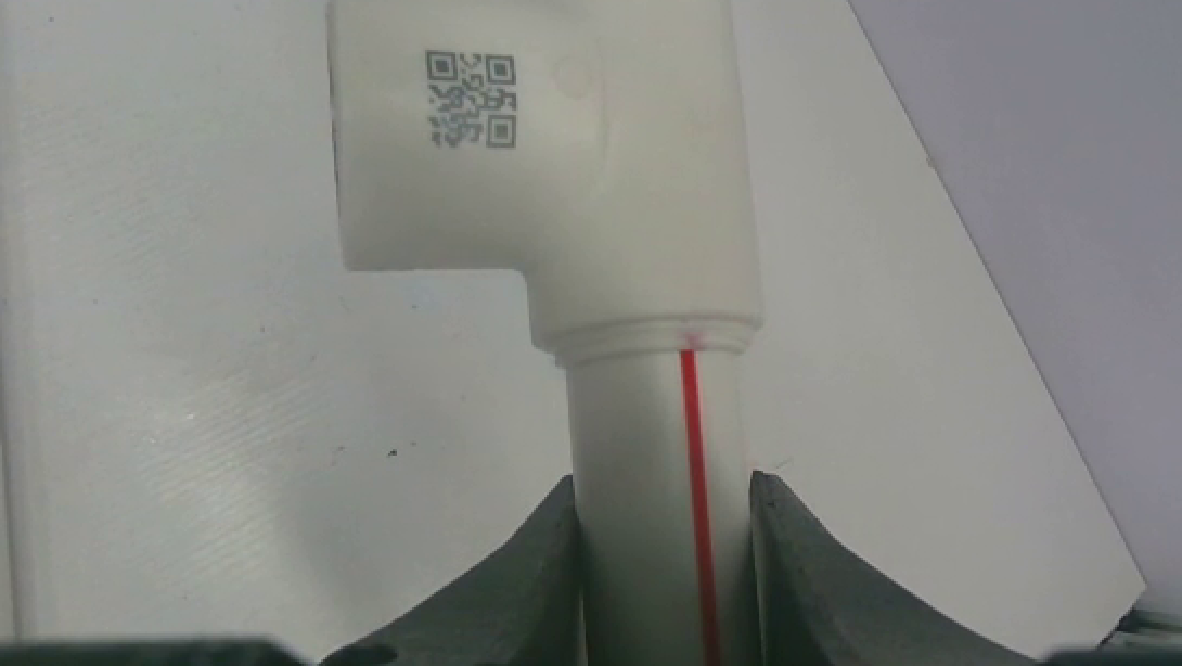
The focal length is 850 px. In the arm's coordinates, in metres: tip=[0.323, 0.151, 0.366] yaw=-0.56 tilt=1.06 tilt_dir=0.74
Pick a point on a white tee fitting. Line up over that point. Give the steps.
White tee fitting: at (543, 129)
Going straight down, the gripper lands at: (406, 497)
Gap right in the image ≈ -0.037 m, after correcting for the viewing angle (in raw pixels, the point is right of the landing spot)
Gap up in the image ≈ 0.044 m
Image right, in the arm's axes = (cos(yaw), sin(yaw)) = (cos(-0.56), sin(-0.56)) = (0.847, -0.531)
Image up, in the arm's axes = (-sin(yaw), cos(yaw)) = (0.531, 0.847)
Move = gap right * image right + gap up * image up = -0.037 * (0.847, -0.531) + 0.044 * (0.531, 0.847) = (-0.008, 0.057) m
Goal = tip + move = (0.323, 0.151) + (-0.008, 0.057) = (0.315, 0.208) m
Distance to move = sqrt((-0.008)^2 + 0.057^2) = 0.058 m
Lined up before the move (within 0.02 m)? 0.058 >= 0.02, so no
